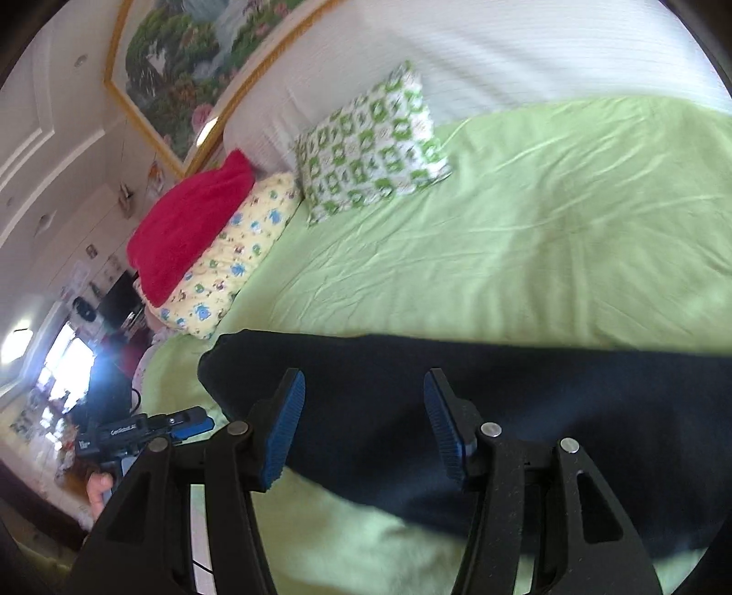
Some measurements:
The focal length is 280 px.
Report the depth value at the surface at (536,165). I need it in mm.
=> The depth is 315 mm.
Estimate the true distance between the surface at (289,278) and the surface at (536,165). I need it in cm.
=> I get 47.1 cm.
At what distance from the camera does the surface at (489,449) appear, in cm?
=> Roughly 6.8 cm.
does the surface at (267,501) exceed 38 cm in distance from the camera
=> Nope.
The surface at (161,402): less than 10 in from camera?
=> Nope.
